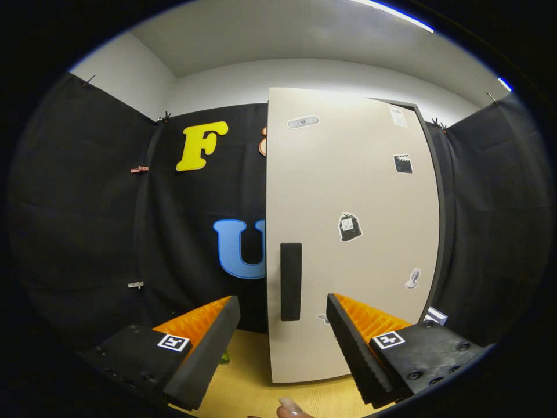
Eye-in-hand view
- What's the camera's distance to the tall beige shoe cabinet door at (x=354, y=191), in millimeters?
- 262 mm or so.
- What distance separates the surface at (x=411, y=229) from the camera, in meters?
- 0.247 m.
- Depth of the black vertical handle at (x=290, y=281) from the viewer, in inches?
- Estimated at 9.7 in.
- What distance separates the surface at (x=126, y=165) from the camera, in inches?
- 24.6 in, roughly.
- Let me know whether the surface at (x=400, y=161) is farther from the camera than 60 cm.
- No.
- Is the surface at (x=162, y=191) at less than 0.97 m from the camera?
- Yes.
